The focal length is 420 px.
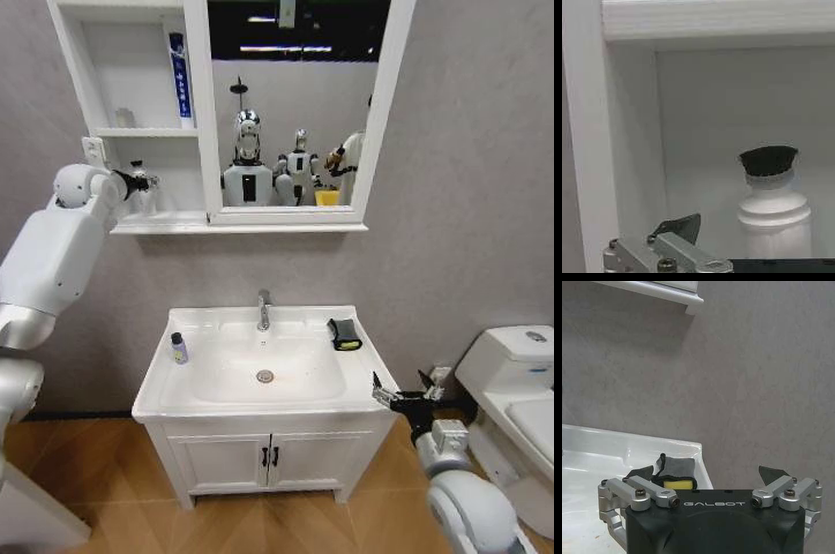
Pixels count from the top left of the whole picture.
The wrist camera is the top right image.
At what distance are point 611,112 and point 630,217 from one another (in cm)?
5.4

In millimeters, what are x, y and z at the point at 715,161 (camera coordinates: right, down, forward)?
(12, 17, 280)

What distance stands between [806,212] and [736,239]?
0.09m

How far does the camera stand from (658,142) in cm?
27.1

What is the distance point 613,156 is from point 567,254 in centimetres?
15.1

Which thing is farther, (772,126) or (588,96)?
(772,126)

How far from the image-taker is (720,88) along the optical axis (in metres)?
0.27

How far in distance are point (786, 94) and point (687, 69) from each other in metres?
0.07

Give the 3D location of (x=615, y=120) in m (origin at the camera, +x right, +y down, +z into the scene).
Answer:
(-0.036, -0.007, 0.195)

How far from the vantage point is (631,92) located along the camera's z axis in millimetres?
221

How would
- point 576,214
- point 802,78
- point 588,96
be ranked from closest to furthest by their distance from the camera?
point 588,96 < point 802,78 < point 576,214

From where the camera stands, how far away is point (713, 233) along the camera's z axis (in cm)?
28.6

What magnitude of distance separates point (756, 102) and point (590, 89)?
0.398 ft

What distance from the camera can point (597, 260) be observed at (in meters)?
0.19

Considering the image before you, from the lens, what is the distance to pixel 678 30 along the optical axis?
0.18m

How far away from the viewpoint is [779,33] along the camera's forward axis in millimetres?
177

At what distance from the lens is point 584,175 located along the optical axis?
7.44 inches

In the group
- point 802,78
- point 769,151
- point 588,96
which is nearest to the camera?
point 588,96

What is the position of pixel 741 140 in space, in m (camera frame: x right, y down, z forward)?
(0.029, 0.003, 0.277)

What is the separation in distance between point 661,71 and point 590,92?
3.87 inches

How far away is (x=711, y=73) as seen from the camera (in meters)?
0.27

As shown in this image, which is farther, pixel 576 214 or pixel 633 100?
pixel 576 214

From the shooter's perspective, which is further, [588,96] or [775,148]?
[775,148]
